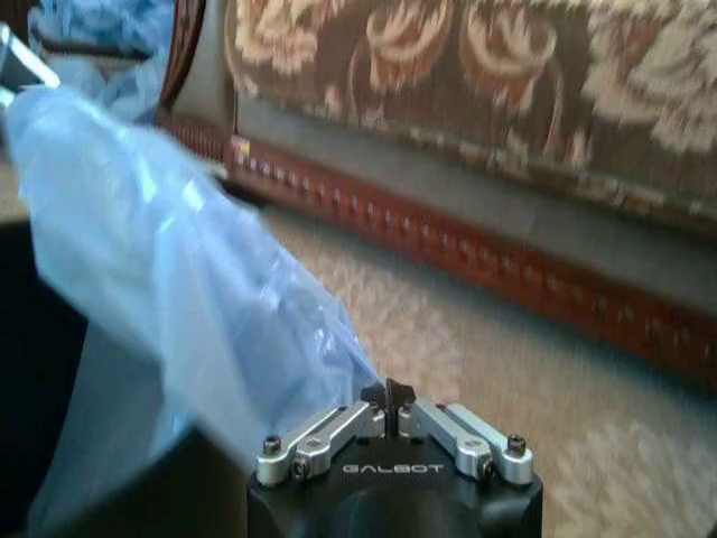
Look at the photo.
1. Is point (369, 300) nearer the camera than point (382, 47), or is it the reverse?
point (382, 47)
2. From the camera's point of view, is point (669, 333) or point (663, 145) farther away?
point (669, 333)
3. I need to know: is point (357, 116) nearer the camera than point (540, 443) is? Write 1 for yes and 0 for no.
0
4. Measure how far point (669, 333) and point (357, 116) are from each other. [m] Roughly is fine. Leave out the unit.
0.57
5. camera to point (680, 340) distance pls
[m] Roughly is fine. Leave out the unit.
0.58
